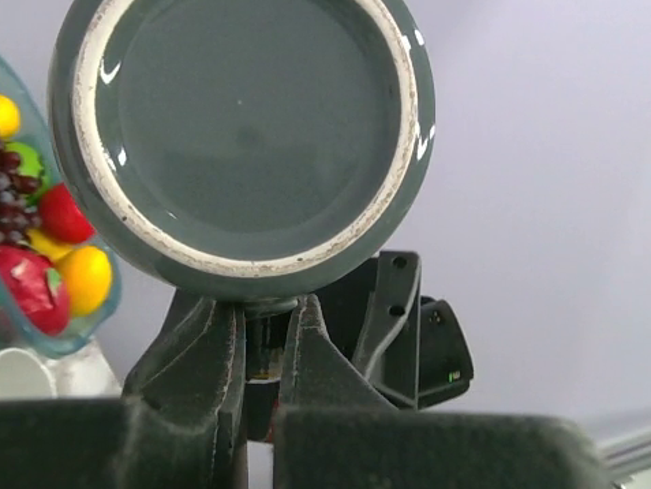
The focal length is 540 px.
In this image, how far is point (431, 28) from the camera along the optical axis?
69.9 centimetres

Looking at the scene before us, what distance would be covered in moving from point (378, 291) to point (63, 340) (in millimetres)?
418

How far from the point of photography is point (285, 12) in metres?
0.109

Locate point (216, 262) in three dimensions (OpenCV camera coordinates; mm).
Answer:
(-22, 4, 106)

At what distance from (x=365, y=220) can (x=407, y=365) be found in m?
0.167

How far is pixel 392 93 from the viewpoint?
0.114 meters

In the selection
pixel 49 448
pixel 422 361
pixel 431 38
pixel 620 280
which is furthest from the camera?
pixel 620 280

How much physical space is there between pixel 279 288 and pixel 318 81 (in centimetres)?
4.4

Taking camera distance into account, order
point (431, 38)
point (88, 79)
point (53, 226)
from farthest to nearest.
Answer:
point (431, 38) > point (53, 226) > point (88, 79)

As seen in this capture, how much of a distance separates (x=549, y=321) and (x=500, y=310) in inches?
2.93

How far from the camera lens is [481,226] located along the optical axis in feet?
2.502

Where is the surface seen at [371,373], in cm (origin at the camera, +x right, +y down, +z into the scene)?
(1.9, 5.4, 22.7)

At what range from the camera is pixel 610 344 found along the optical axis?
80.6cm

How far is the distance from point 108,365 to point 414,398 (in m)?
0.624

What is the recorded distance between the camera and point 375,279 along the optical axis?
27.7 cm

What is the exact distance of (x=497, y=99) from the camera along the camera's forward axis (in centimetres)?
72.1

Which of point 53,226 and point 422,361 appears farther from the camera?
point 53,226

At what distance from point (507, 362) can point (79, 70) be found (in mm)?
808

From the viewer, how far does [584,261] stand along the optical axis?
2.544 ft

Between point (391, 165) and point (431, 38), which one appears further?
point (431, 38)

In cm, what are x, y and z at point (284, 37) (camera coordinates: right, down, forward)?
(-0.9, -4.3, 10.9)

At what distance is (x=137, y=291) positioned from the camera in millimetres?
799

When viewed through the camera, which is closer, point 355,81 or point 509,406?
point 355,81
